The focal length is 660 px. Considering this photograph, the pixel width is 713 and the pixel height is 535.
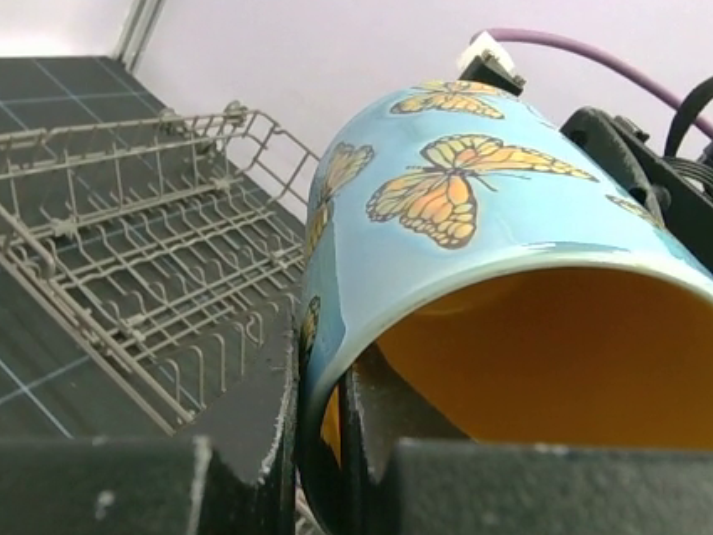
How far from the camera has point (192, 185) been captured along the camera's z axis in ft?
2.480

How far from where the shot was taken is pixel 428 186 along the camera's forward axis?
4.81 inches

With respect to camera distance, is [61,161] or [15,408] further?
[61,161]

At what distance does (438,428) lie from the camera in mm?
86

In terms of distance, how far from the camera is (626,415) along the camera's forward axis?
0.470ft

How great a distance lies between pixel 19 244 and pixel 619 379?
520 millimetres

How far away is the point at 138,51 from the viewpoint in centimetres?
95.6

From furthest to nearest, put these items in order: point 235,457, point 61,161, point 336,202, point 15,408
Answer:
1. point 61,161
2. point 15,408
3. point 336,202
4. point 235,457

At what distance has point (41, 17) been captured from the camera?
79.4cm

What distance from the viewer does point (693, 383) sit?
0.130 meters

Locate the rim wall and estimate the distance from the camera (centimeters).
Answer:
(331, 401), 11.1 centimeters

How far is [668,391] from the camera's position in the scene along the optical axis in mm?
135

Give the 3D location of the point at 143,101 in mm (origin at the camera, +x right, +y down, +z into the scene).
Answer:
(-287, -223, 870)

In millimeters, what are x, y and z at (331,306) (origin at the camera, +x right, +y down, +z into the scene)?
(-4, 7, 115)

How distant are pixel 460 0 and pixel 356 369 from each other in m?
0.736

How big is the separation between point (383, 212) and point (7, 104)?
71.3 cm

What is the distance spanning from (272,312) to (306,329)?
0.551 m
